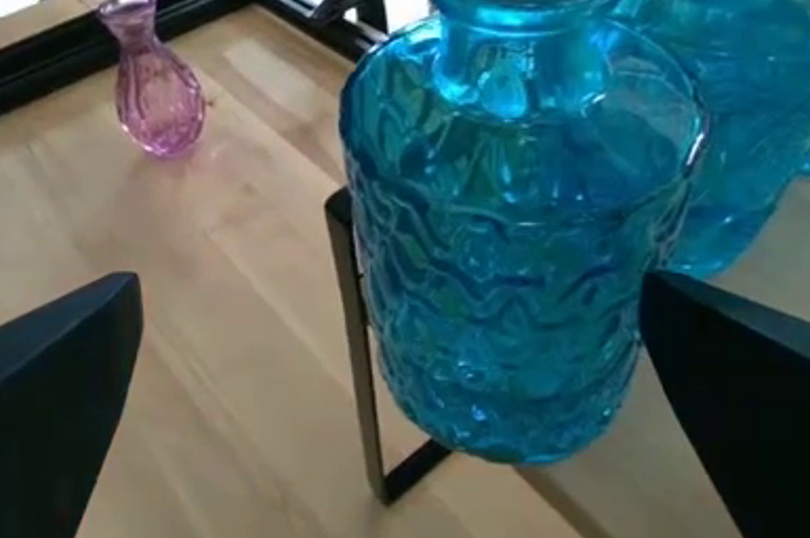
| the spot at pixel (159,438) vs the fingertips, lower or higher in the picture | lower |
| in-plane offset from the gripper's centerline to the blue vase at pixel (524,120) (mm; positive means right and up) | (18, 27) |
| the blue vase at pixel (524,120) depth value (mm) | 105 |
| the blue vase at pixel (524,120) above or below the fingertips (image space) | above |
